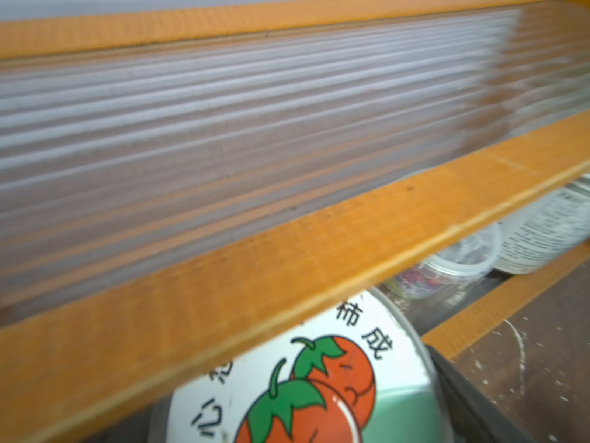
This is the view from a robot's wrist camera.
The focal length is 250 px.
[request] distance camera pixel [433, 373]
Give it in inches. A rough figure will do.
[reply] It's about 3 inches away.
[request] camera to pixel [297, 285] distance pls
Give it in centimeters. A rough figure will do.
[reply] The camera is 5 centimeters from pixel [297, 285].
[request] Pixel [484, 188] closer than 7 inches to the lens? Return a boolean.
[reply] True
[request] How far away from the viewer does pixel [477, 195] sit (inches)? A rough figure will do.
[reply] 3 inches.
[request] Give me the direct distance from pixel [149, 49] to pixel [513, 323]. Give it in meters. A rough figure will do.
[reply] approx 0.31 meters
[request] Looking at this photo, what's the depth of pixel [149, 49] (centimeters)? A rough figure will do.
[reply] Maybe 11 centimeters.
